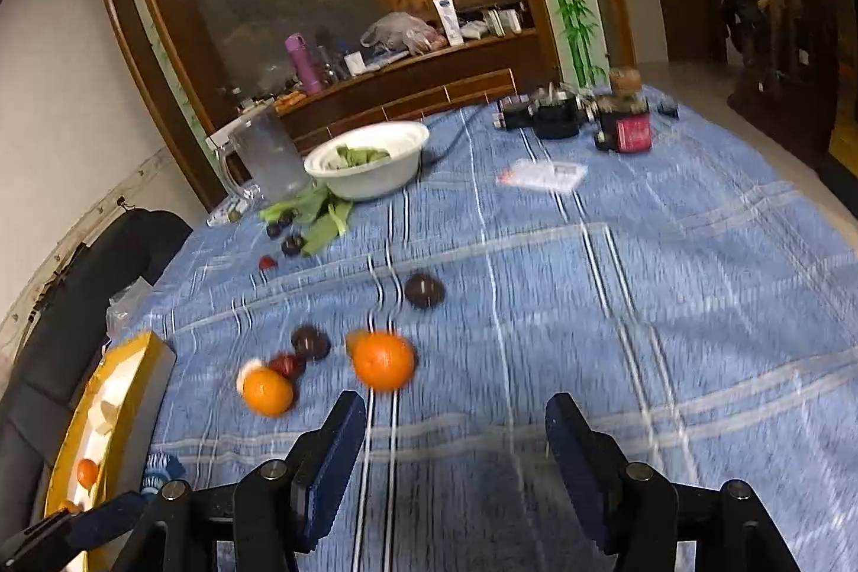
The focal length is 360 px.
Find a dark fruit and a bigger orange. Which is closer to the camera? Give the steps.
Dark fruit: pixel (424, 291), depth ≈ 24.6 cm
Bigger orange: pixel (385, 363), depth ≈ 19.7 cm
Depths: 19.7 < 24.6
Answer: bigger orange
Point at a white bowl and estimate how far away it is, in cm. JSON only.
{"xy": [401, 139], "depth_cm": 42.3}
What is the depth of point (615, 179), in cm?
29.9
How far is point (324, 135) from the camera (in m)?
1.051
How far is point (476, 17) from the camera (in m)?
0.854
